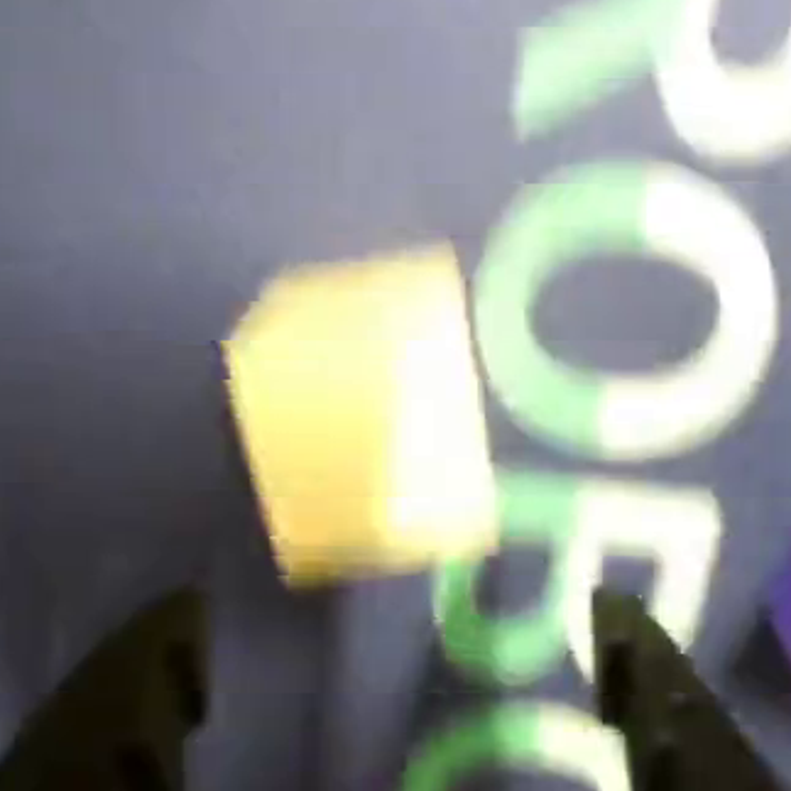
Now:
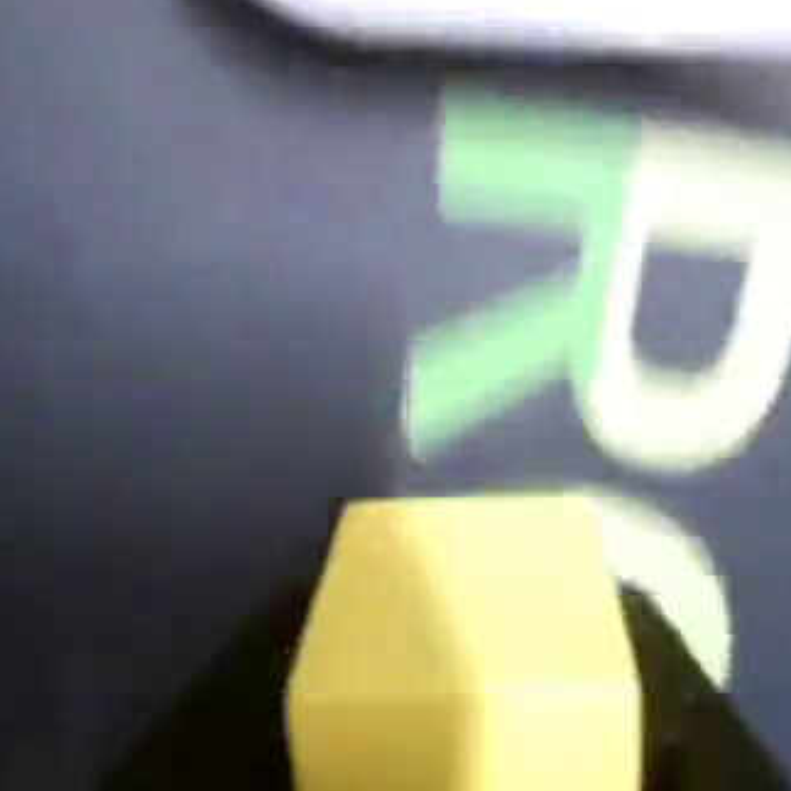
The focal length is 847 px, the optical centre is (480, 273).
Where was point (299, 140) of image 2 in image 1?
out of view
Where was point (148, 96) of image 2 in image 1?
out of view
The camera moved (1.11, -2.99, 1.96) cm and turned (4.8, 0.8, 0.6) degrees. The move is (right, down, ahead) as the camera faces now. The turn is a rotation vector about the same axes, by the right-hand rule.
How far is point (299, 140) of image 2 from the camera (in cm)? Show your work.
Same point in image 1: out of view, so can't triangulate
Depth ≈ 9.0 cm
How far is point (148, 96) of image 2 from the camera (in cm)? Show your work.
Same point in image 1: out of view, so can't triangulate
Depth ≈ 8.8 cm
